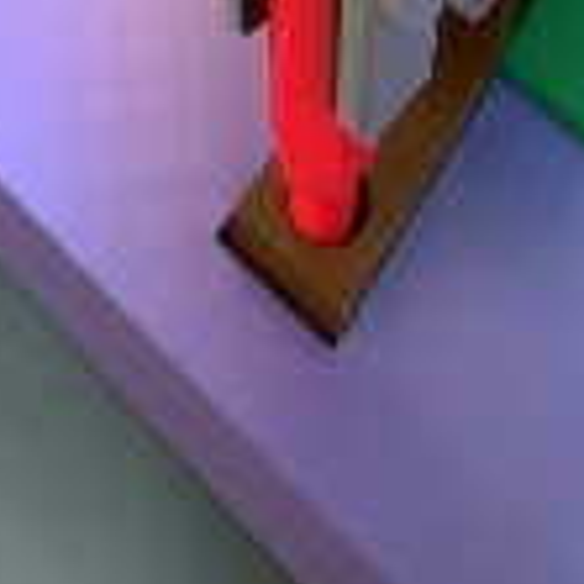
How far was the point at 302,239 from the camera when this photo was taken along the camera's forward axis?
178mm

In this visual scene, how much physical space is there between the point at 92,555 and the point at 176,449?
29 mm

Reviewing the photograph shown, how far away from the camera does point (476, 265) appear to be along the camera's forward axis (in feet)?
0.628

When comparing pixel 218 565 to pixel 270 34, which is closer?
pixel 270 34

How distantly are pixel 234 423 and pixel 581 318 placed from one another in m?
0.081

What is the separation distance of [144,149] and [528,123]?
0.315 feet

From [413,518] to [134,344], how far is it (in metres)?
0.070

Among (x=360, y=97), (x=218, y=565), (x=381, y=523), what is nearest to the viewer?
(x=360, y=97)

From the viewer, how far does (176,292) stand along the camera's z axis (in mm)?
184

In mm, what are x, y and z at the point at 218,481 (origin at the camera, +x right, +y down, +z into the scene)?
(-19, 36, 212)

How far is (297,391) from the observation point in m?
0.178

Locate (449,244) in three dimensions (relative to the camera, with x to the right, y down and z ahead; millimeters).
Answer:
(37, -8, 193)

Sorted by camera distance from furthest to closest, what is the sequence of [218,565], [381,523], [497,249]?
[218,565] > [497,249] > [381,523]

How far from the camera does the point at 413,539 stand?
169mm

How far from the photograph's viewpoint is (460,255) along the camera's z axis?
0.192 metres

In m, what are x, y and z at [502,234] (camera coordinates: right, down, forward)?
(0.050, -0.010, 0.195)

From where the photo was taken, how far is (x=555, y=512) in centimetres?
17.2

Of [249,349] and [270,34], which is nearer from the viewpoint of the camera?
[270,34]

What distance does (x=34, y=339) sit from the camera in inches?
9.25

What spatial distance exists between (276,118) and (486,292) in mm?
60

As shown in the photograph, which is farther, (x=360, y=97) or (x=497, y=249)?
(x=497, y=249)

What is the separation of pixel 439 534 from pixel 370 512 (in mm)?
14

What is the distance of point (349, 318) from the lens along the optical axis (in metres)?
0.181
